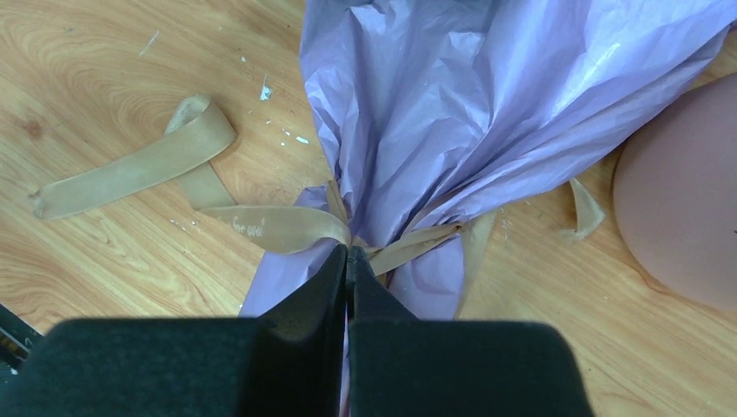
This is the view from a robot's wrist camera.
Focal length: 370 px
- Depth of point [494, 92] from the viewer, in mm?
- ~166 millimetres
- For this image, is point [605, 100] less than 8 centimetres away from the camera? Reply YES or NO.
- NO
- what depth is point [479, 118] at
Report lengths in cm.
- ~17.5 centimetres
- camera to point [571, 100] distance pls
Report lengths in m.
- ~0.163 metres
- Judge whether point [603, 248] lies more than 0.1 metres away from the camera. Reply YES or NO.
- YES
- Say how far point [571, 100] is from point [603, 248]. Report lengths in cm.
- ~10.7 centimetres
